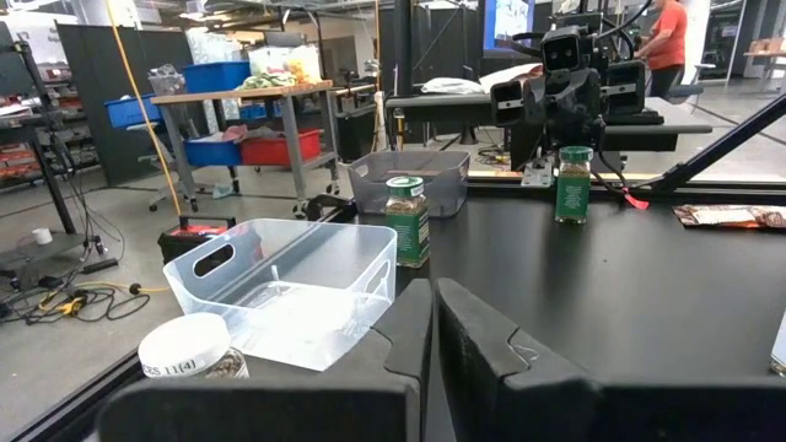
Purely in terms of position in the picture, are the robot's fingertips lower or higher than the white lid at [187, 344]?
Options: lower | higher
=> higher
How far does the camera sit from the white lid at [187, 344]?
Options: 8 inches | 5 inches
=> 8 inches
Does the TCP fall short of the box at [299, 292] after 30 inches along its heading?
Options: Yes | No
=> No
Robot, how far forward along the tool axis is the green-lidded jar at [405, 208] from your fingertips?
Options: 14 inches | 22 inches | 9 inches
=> 14 inches
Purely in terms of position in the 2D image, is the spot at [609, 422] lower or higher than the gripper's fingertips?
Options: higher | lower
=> lower
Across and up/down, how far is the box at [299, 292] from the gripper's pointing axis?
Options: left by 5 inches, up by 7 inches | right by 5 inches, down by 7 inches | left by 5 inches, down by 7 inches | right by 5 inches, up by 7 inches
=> left by 5 inches, down by 7 inches
